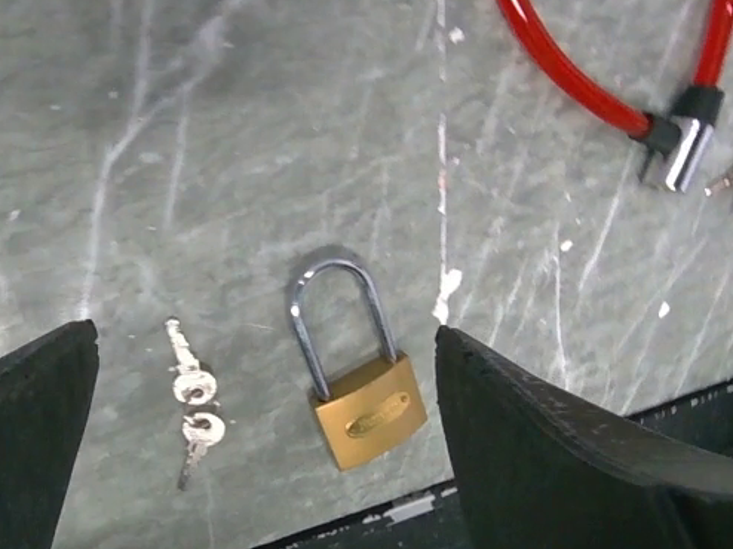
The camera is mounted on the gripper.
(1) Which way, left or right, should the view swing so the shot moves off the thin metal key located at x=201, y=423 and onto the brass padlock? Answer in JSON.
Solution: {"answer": "right"}
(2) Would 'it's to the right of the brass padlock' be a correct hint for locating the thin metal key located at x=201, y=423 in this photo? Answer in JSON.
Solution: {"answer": "no"}
